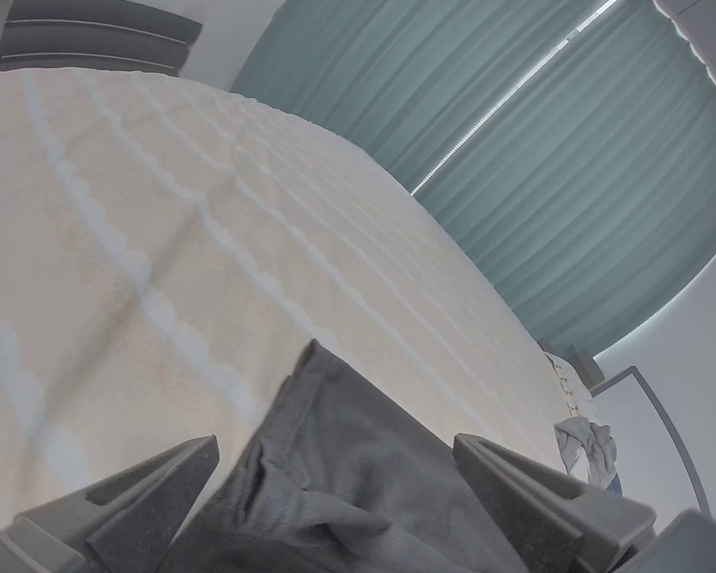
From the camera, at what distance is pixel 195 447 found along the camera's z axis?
2.56 inches

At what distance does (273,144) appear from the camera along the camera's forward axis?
0.39 m

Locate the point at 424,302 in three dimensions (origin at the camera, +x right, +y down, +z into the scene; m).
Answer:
(0.096, 0.022, 0.367)

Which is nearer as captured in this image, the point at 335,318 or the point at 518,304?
the point at 335,318

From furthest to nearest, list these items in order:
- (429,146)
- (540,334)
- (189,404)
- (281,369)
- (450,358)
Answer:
(540,334) > (429,146) > (450,358) > (281,369) > (189,404)

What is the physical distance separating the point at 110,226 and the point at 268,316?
117mm

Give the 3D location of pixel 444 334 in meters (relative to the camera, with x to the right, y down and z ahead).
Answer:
(0.122, 0.065, 0.347)

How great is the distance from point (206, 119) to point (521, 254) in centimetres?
167.7

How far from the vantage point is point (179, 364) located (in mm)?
103

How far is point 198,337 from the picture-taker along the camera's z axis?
11.9 centimetres

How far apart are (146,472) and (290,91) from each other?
6.909ft

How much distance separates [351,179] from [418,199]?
43.09 inches

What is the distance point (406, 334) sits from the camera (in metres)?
0.27

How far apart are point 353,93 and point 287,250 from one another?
5.608 ft

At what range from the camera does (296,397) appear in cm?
13.3

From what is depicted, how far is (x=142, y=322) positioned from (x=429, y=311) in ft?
1.10

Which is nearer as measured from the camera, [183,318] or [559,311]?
[183,318]

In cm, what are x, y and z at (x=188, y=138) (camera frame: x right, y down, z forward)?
(-18.4, -17.1, 23.1)

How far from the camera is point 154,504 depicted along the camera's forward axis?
0.04m

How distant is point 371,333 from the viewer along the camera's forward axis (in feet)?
0.75

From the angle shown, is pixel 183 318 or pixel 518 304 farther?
pixel 518 304

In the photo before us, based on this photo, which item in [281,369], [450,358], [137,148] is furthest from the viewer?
[450,358]

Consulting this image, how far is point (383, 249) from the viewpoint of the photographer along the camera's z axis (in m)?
0.40
